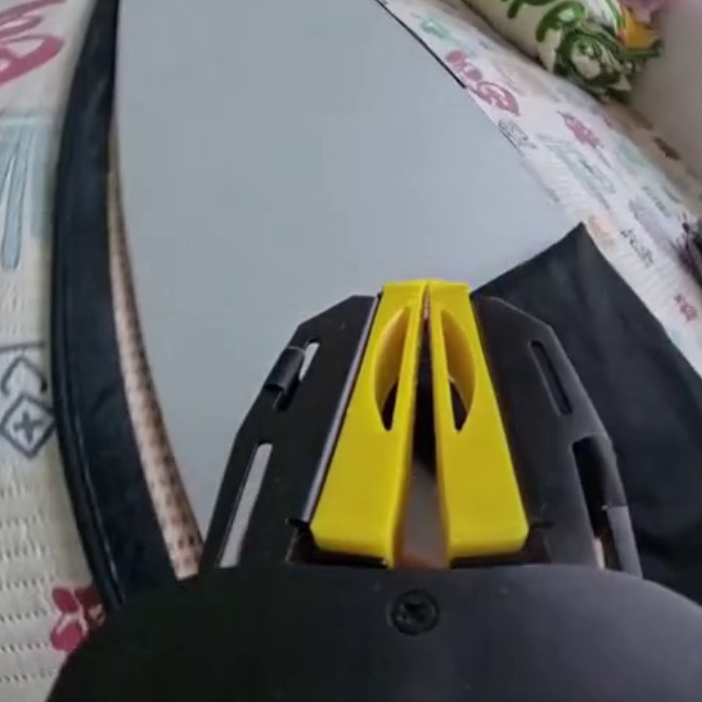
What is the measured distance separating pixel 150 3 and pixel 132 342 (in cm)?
51.6

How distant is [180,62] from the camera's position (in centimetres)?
39.2

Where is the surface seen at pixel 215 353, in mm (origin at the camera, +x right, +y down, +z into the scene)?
(-84, 3, 264)

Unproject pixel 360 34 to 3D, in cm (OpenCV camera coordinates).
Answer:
(-0.2, -51.9, 58.8)

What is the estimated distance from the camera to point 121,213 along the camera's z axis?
11.39 inches

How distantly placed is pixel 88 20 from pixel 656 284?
3.037 feet

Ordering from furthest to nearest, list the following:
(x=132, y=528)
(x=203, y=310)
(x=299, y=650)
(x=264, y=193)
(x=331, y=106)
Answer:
(x=331, y=106) → (x=264, y=193) → (x=203, y=310) → (x=132, y=528) → (x=299, y=650)

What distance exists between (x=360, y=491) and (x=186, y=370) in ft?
0.679

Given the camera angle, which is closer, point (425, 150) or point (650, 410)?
point (650, 410)

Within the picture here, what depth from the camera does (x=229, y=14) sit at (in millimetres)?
485

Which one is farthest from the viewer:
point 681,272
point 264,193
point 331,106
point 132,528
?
point 681,272

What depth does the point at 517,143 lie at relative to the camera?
607 millimetres

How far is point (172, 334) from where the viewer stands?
0.853 feet

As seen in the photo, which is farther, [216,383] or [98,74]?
[98,74]

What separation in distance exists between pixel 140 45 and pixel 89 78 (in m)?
0.088

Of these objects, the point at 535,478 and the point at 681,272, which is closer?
the point at 535,478

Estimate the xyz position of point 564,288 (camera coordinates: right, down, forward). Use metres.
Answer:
(0.211, -0.057, 0.386)

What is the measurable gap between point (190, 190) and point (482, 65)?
819mm

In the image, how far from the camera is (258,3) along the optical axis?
53.2cm

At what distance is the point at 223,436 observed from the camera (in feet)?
0.794

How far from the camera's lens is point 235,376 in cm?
26.2

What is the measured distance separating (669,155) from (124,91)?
1.738 m

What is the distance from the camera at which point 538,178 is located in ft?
1.756
